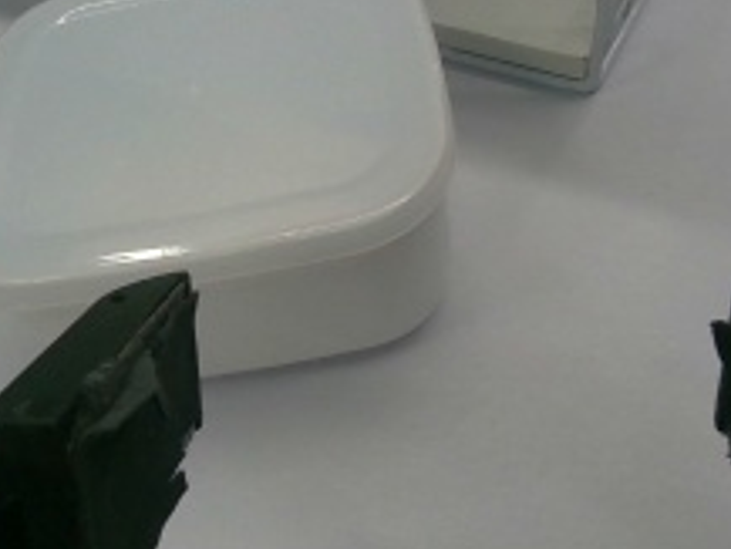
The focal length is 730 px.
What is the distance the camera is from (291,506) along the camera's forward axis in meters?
0.192

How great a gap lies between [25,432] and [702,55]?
10.52 inches

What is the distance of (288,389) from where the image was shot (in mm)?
211

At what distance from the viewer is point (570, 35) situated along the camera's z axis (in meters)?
0.257

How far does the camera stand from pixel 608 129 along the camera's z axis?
249 mm

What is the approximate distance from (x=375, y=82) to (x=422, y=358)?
0.257ft

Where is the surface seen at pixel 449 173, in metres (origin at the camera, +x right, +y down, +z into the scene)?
(0.019, -0.023, 0.168)

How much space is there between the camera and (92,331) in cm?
8.2

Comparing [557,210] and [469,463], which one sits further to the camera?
[557,210]

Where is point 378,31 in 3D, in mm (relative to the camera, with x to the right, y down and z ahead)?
(4, -65, 195)

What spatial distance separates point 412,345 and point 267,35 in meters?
0.095

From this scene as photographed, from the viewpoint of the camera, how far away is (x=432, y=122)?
17.3 centimetres

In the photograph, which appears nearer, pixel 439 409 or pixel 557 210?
pixel 439 409

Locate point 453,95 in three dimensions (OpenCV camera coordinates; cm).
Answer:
(3.2, -6.6, 26.9)

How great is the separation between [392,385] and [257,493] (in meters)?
0.046

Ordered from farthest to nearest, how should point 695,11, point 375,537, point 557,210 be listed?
point 695,11, point 557,210, point 375,537

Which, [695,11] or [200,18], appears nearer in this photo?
[200,18]

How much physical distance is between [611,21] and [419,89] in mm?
104

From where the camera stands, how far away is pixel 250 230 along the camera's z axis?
16.3 centimetres

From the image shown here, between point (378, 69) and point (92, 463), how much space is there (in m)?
0.139

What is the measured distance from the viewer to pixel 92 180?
17.9 cm

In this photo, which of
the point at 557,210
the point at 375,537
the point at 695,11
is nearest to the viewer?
the point at 375,537

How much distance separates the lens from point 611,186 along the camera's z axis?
0.772 feet
